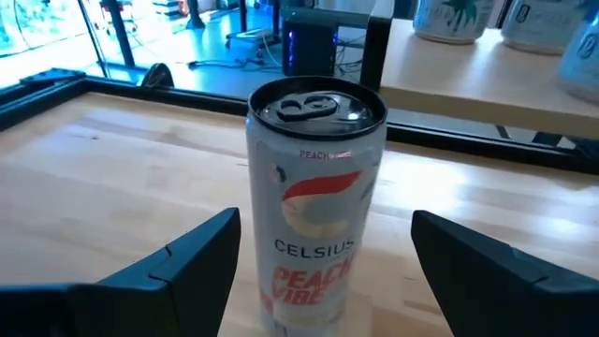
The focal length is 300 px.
The remaining forward travel before the fingers are even with the can @ (314, 125) is 1.5 cm.
The side-to-side move that centers the gripper on the can @ (314, 125) is 0.7 cm to the left.
In the wrist view, the vertical jog that puts the tool tip in line with the can @ (314, 125) is 3.1 cm up.
